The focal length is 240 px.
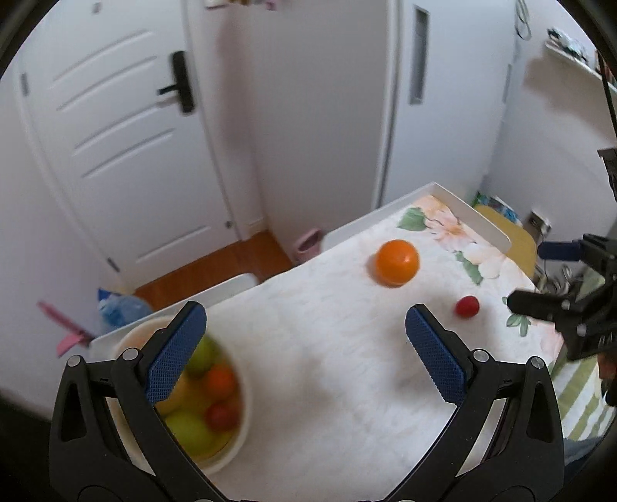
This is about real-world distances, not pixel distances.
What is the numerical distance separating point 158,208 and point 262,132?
0.616m

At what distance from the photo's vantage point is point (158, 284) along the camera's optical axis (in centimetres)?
118.3

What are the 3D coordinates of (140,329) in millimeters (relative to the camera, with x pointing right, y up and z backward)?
(-212, -119, -230)

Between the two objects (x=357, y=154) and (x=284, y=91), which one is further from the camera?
(x=284, y=91)

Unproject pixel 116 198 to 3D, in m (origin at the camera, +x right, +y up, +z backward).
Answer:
(-0.867, 0.171, -0.814)

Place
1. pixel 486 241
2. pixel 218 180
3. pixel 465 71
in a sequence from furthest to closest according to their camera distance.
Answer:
pixel 218 180
pixel 465 71
pixel 486 241

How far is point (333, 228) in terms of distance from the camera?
2.272 feet

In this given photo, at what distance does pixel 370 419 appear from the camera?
187 millimetres

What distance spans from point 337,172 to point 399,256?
1.042 feet

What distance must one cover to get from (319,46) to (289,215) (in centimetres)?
71.3

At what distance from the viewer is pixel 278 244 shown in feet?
4.521

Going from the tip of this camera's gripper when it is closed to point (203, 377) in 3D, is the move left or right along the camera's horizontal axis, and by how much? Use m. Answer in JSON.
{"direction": "left", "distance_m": 0.109}

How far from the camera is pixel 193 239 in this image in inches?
47.33

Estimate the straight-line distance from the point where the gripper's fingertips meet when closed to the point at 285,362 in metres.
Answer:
0.156

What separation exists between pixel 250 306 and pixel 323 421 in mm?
169

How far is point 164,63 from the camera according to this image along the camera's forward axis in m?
0.605

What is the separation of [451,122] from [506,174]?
855mm

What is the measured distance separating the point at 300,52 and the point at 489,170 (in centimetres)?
119.3

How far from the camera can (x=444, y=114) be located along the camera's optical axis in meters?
0.434

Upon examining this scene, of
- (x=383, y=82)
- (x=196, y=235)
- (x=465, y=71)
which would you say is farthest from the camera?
(x=196, y=235)

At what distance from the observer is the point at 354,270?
326mm

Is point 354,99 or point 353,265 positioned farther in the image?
point 354,99

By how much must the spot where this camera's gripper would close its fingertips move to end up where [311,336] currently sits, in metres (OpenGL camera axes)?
(0.005, -0.083, -0.132)

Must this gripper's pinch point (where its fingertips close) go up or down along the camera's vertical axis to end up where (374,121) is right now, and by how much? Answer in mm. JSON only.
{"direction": "up", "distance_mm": 233}

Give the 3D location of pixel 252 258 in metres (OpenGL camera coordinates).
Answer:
(-0.309, -0.124, -1.313)

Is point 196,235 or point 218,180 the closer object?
point 218,180

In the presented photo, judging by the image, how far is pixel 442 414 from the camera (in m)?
0.175
